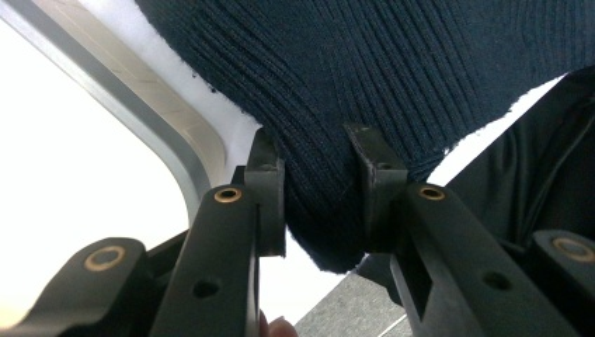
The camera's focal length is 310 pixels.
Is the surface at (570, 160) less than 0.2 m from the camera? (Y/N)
N

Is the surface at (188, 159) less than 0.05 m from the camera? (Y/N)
N

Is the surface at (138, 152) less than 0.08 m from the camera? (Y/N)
N

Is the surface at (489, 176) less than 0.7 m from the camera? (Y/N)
Y

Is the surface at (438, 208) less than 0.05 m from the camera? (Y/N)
N

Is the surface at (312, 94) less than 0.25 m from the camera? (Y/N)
Y

